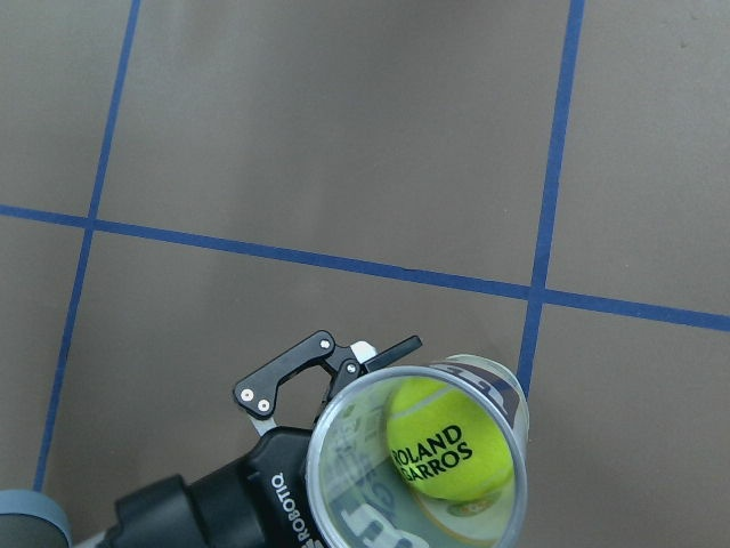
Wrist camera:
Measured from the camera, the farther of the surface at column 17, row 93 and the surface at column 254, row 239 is the surface at column 17, row 93.
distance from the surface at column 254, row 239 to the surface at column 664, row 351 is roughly 31.7 centimeters
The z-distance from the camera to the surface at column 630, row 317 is 35.7 centimeters.
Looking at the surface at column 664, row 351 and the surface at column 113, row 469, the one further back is the surface at column 113, row 469.
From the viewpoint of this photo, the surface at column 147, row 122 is 48.5 centimeters away.
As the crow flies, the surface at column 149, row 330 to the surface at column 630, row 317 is 38.5 centimeters.
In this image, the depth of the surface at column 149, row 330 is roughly 46.3 centimeters.
